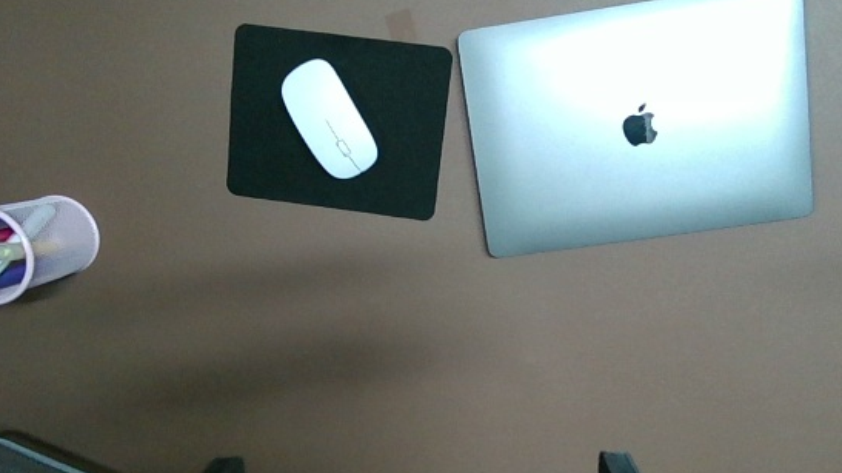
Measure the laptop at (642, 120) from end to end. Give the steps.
Physical size ~ 30.1 cm
Edges: (473, 145), (807, 96)
Apparent size = sqrt((807 - 473)**2 + (145 - 96)**2) = 338 px
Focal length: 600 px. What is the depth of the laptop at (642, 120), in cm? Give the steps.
Distance = focal length * physical size / apparent size = 600 * 30.1 / 338 = 53.4 cm
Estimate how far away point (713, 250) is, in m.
0.564
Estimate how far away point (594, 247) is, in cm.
57.1
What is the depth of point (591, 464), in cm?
61.2
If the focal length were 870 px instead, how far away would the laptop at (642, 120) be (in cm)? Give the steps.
Distance = focal length * physical size / apparent size = 870 * 30.1 / 338 = 77.5 cm
